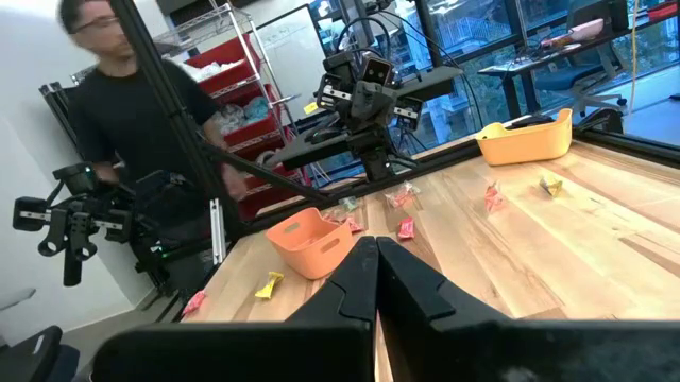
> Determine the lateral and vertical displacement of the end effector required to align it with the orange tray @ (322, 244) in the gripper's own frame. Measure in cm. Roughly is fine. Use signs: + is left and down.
(+5, +18)
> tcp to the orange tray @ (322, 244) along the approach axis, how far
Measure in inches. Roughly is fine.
13
